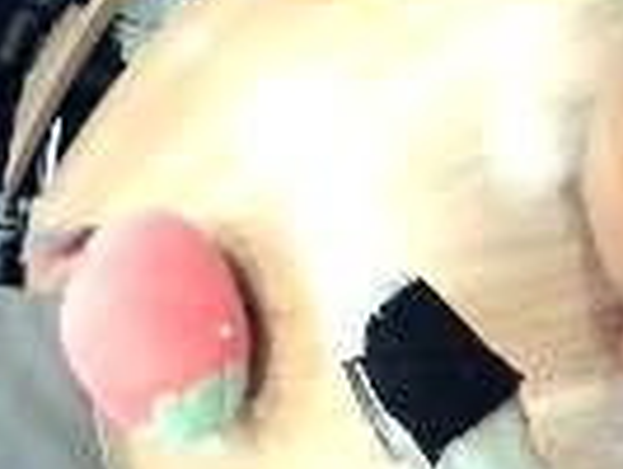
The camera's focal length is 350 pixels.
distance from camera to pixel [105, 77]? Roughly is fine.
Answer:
0.88 metres
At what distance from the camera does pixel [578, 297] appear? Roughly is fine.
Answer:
0.11 metres
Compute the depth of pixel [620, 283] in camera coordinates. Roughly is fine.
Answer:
0.07 metres
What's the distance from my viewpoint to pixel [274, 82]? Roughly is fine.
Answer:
0.23 metres
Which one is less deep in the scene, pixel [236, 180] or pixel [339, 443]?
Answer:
pixel [339, 443]
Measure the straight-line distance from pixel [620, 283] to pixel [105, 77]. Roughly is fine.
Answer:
1.14 metres
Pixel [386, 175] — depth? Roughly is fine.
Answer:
0.17 metres
